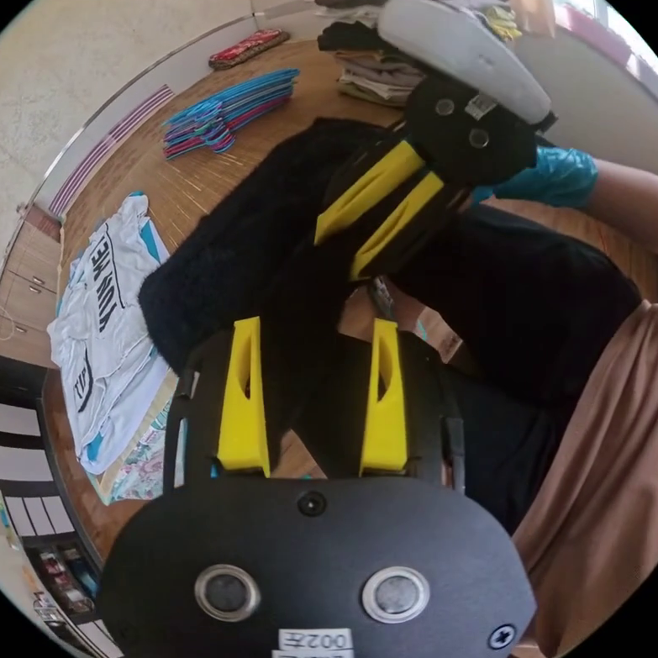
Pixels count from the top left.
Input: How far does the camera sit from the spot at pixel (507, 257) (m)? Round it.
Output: 0.22
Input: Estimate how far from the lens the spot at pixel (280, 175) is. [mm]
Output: 321
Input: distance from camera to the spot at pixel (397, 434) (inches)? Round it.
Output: 3
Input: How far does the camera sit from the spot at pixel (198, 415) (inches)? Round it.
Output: 3
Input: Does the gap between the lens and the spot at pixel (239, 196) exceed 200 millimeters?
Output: Yes.
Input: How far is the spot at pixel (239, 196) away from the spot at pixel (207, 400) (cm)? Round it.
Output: 38
